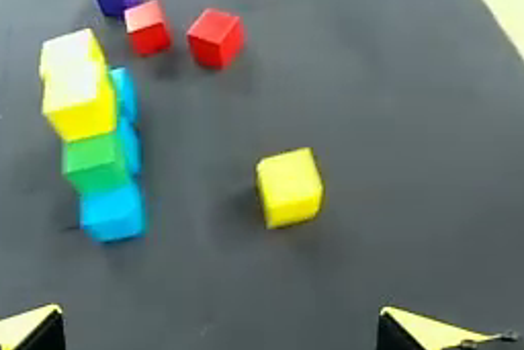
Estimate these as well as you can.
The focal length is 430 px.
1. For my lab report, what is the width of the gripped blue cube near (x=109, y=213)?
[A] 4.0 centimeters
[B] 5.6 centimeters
A
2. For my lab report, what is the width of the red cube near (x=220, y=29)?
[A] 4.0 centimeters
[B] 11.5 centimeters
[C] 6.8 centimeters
A
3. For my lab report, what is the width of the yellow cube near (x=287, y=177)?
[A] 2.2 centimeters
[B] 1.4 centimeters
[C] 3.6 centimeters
C
